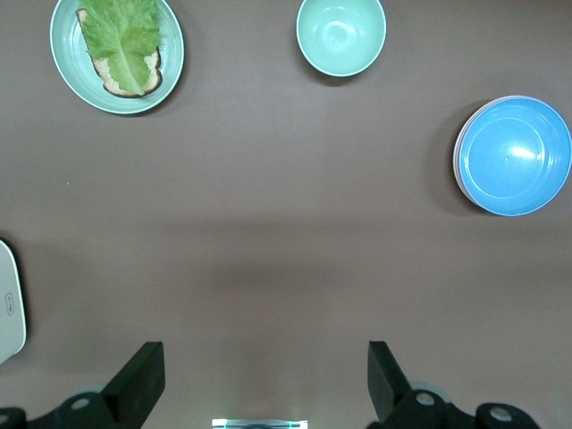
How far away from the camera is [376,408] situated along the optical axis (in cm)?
13.4

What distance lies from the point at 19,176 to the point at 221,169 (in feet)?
1.118

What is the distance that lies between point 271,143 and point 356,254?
25.2cm

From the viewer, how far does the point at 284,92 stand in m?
0.574

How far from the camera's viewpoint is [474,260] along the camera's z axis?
0.652m

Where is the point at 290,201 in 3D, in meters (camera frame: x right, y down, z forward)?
(0.004, -0.030, 0.612)

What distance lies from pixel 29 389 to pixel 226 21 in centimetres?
76.6

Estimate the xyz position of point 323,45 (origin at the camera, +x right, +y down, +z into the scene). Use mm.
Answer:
(56, -277, 551)

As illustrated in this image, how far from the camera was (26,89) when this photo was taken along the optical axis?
0.554 m

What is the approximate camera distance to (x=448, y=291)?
0.663 m

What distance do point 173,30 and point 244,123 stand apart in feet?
0.574

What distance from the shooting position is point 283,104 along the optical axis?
57.8 centimetres

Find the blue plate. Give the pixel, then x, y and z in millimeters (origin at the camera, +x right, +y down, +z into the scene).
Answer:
[515, 155], at (401, -111, 608)

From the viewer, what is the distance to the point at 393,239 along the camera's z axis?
63.5 cm

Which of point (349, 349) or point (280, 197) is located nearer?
point (280, 197)

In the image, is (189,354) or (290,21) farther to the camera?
(189,354)

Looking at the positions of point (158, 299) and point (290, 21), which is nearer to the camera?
point (290, 21)

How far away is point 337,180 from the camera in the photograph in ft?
1.996
